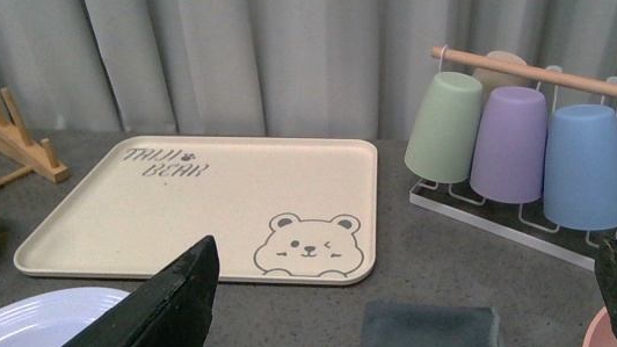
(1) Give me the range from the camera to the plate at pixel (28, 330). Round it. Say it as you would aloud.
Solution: Thirty-eight centimetres
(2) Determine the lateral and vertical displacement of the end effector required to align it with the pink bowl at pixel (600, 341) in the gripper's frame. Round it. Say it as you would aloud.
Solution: Right sixteen centimetres and down twenty centimetres
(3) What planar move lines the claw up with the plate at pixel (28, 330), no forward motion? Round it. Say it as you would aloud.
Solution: Left twenty-nine centimetres and down twenty-six centimetres
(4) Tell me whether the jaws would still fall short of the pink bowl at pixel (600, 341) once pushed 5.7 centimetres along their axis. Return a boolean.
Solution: True
